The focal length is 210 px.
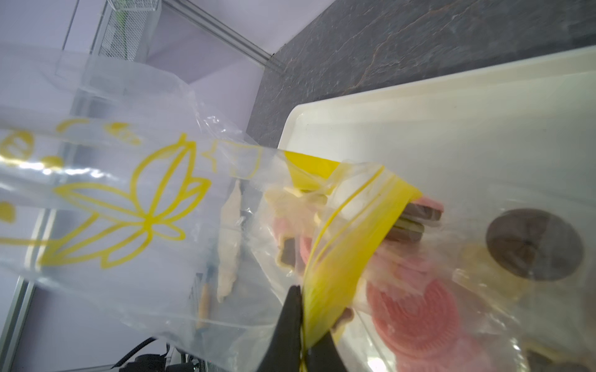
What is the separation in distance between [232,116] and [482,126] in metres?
0.658

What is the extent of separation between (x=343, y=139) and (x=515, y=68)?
0.150 metres

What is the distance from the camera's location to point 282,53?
54.1cm

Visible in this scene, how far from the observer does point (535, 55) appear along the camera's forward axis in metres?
0.124

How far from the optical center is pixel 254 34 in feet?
1.942

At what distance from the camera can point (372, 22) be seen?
262 mm

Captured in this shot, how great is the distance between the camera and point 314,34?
1.324 feet

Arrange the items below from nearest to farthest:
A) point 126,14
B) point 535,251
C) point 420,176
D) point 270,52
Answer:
point 535,251
point 420,176
point 126,14
point 270,52

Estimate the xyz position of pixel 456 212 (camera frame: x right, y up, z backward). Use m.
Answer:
(0.100, -0.019, -0.133)

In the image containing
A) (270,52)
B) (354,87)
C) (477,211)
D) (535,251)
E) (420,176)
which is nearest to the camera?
(535,251)

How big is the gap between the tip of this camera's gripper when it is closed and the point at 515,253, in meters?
0.111

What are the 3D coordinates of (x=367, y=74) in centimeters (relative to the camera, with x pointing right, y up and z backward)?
(8.0, 11.6, -24.5)

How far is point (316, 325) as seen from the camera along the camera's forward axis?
68 mm

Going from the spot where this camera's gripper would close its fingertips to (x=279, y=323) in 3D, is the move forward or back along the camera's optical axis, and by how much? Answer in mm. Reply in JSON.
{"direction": "back", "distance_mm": 23}

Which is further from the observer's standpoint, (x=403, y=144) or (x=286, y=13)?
(x=286, y=13)

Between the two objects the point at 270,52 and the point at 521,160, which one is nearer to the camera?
the point at 521,160

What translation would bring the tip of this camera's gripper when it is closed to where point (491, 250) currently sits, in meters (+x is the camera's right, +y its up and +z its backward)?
(0.104, 0.015, -0.018)

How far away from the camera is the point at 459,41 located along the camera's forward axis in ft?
0.539

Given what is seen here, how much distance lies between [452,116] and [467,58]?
0.048 m

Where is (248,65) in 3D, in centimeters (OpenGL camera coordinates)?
(-16.7, 35.1, -68.1)

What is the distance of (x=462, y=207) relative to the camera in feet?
0.429

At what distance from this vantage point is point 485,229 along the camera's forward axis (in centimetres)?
11.9

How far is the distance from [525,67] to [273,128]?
397 mm

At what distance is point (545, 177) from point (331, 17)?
37.1 centimetres

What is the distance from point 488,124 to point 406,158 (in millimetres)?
54

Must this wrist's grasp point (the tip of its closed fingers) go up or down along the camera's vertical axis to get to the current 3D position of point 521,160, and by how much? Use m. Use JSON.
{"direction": "up", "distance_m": 0.061}

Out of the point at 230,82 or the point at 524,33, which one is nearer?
the point at 524,33
